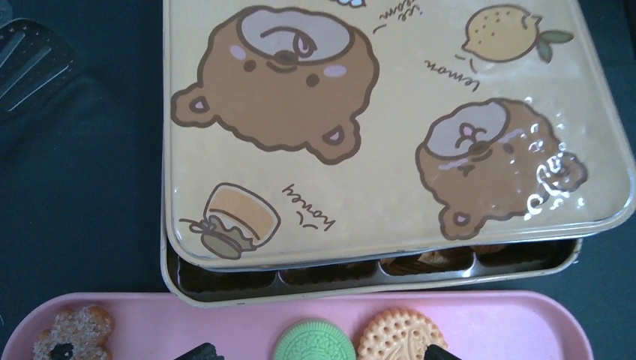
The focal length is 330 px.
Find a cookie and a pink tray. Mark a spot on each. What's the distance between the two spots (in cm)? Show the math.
Cookie: pixel (71, 341), depth ≈ 16.6 cm
Pink tray: pixel (497, 324), depth ≈ 18.0 cm
Gap in the image plane ≈ 22.7 cm
Depth gap = 18.0 − 16.6 = 1.4 cm
Distance = √(gap in the image plane² + depth gap²) = √(22.7² + 1.4²) = 22.7 cm
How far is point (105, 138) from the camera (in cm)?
20.2
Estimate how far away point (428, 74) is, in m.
0.140
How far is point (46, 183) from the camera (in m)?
0.195
